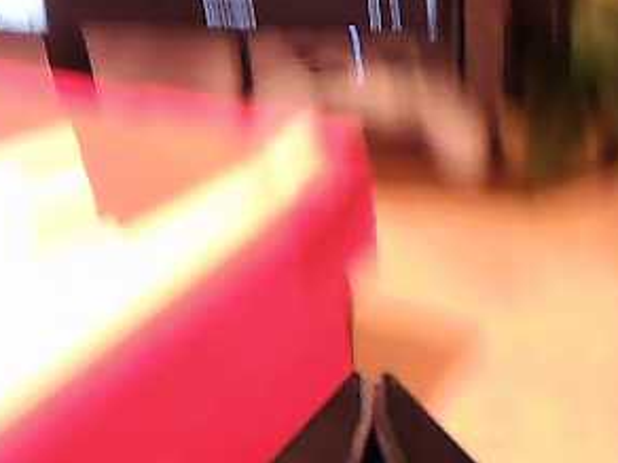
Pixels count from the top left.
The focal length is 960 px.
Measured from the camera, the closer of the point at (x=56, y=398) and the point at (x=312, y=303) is the point at (x=56, y=398).
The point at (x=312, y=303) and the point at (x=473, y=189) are 9.1 inches apart.
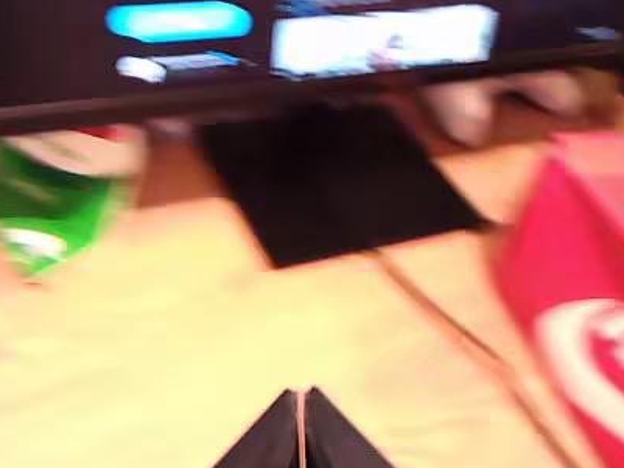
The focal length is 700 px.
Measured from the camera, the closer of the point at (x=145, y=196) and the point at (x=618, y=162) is the point at (x=618, y=162).
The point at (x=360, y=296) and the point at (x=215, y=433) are 5.6 inches apart.
